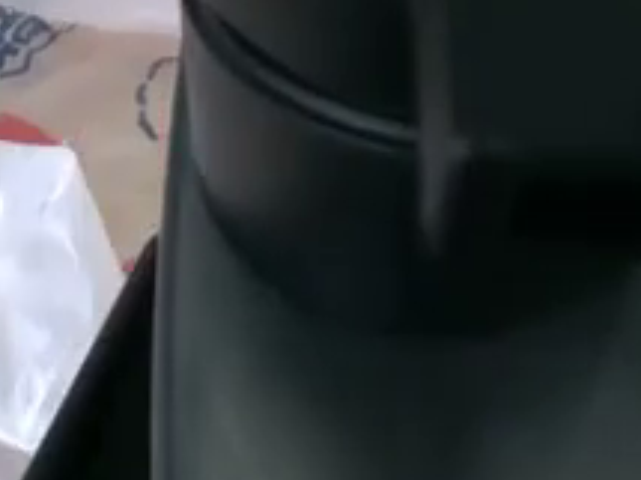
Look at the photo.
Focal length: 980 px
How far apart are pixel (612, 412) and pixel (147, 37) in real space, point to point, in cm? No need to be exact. approximately 23cm
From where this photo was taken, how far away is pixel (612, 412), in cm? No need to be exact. approximately 7cm
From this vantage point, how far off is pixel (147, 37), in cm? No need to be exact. approximately 28cm
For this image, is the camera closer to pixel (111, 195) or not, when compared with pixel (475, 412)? no
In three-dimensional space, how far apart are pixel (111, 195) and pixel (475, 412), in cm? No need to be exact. approximately 20cm
